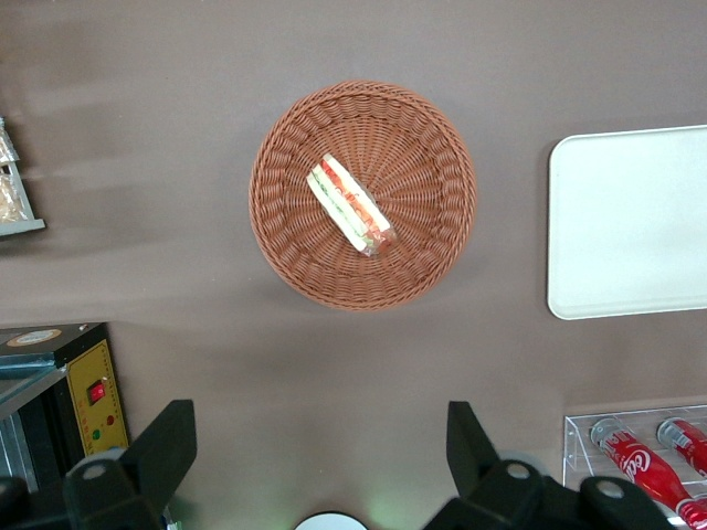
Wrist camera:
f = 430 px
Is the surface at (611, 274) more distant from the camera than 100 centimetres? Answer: no
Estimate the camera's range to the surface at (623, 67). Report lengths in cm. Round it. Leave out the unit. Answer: 58
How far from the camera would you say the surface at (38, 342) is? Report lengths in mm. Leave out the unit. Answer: 566
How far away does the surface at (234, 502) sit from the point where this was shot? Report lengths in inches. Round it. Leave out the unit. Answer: 28
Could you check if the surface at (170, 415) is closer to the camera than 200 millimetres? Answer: yes
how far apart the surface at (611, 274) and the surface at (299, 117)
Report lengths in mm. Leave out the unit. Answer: 501
